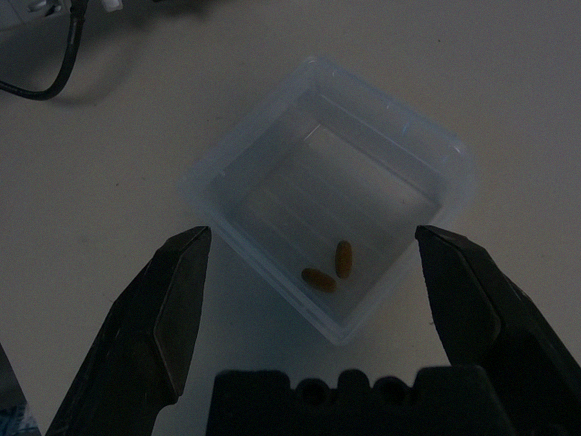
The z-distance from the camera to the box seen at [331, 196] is 196 mm.
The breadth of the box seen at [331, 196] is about 111 mm.
